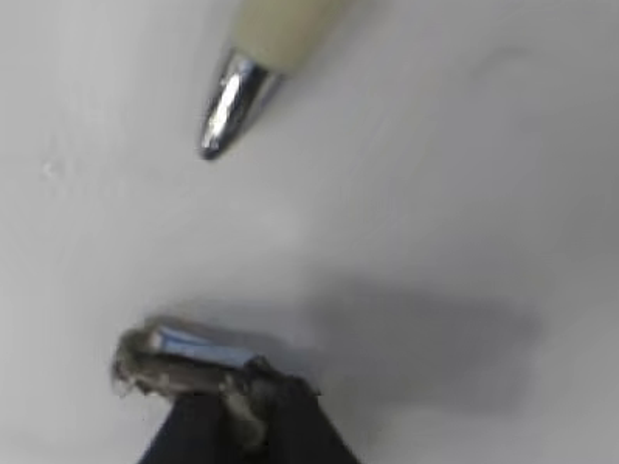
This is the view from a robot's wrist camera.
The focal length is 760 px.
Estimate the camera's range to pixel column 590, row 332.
Approximately 0.121 metres.

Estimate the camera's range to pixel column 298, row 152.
Approximately 0.109 metres.

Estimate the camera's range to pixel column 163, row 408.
Approximately 0.133 metres.

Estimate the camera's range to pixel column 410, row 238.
Approximately 0.115 metres.

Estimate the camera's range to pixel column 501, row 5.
Approximately 0.099 metres.

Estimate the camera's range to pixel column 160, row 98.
Approximately 0.107 metres.

